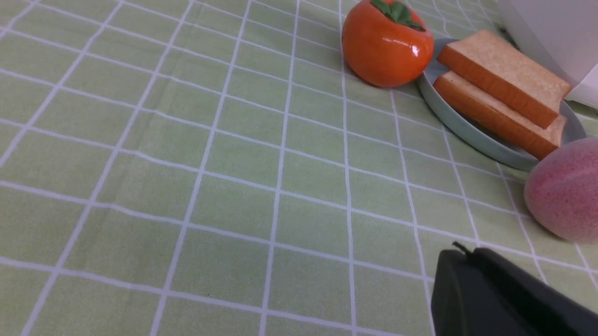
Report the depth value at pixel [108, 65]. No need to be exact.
11 inches
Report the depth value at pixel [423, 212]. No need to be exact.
11 inches
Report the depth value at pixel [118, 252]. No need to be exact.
8 inches
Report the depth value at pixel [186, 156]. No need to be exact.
10 inches
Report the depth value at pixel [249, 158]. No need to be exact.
10 inches
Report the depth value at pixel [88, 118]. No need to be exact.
9 inches
